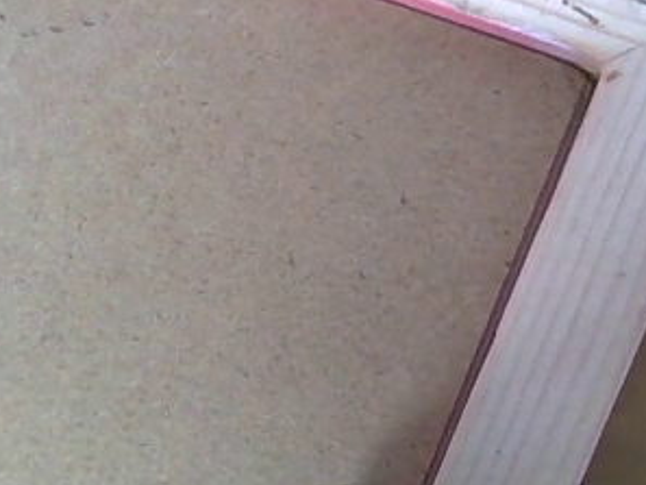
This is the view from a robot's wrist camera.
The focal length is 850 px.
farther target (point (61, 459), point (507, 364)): point (61, 459)
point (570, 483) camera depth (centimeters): 8.7
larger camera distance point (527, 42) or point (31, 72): point (31, 72)
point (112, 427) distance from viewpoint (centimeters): 11.6
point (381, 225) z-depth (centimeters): 10.7
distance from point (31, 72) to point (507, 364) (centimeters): 7.7
